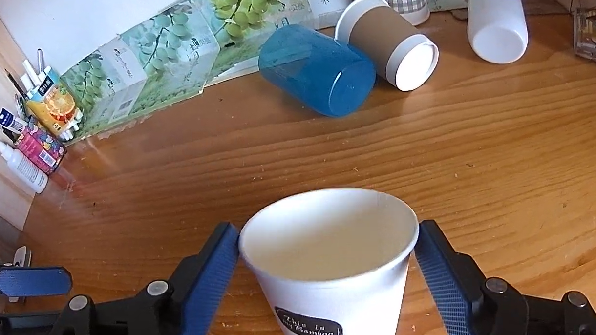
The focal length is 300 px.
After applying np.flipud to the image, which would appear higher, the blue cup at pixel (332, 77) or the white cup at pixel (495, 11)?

The blue cup

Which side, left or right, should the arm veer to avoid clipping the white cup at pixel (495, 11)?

Left

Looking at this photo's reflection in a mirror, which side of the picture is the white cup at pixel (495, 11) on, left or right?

Left

